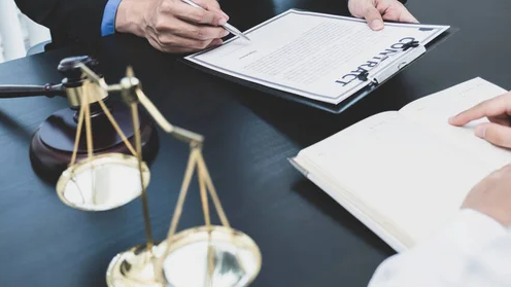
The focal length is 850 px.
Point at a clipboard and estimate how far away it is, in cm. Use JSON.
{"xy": [349, 100], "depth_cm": 89.3}
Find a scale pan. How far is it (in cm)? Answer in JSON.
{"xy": [210, 262], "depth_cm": 66.6}
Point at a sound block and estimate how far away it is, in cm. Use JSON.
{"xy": [103, 139], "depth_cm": 84.5}
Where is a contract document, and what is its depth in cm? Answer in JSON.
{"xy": [319, 55], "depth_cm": 99.0}
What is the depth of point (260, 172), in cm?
84.7
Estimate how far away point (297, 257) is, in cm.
75.2
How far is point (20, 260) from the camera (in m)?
0.76
